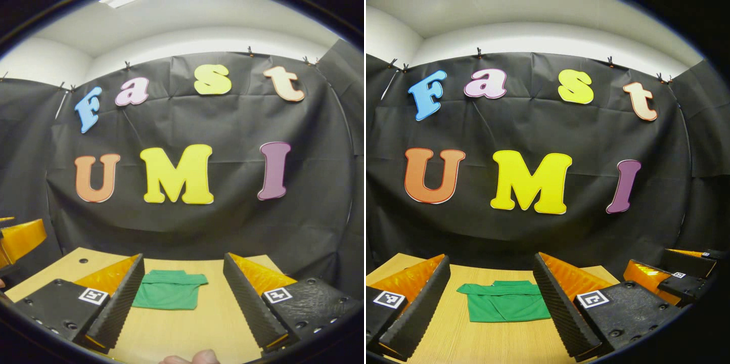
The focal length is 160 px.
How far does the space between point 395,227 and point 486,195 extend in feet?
1.548

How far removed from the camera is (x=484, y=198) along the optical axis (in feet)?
1.884

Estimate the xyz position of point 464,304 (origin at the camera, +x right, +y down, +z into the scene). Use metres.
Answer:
(-0.213, 0.446, 0.319)

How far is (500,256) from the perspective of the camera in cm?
61.0

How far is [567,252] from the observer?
2.252 feet

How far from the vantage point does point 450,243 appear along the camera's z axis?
0.539m

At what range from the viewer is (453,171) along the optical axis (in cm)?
53.5

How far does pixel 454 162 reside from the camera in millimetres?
535

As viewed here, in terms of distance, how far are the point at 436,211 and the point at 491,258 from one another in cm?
33.3

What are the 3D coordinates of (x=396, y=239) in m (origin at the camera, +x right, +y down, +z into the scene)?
(-0.663, 0.316, 0.452)

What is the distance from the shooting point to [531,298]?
1.391ft

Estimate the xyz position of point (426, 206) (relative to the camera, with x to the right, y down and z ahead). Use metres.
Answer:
(-0.469, 0.116, 0.497)

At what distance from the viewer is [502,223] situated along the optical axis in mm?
600

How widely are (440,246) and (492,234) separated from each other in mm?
248

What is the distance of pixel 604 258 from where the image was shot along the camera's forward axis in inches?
30.56
